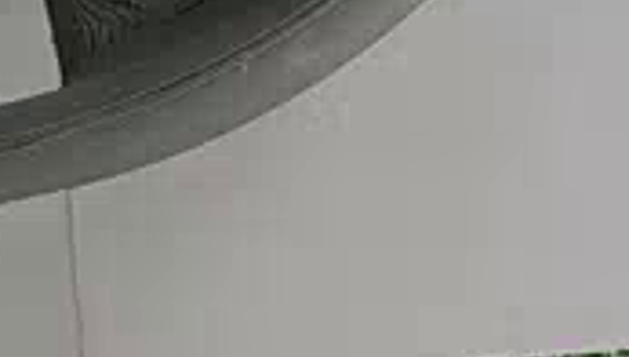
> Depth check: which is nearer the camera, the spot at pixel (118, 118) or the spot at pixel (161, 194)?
the spot at pixel (118, 118)
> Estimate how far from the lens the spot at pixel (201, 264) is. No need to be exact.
405mm
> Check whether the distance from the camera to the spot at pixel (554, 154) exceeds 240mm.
yes
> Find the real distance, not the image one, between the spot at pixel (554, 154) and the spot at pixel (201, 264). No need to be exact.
188mm
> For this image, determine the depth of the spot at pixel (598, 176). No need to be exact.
396mm
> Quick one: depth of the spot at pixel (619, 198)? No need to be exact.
395mm
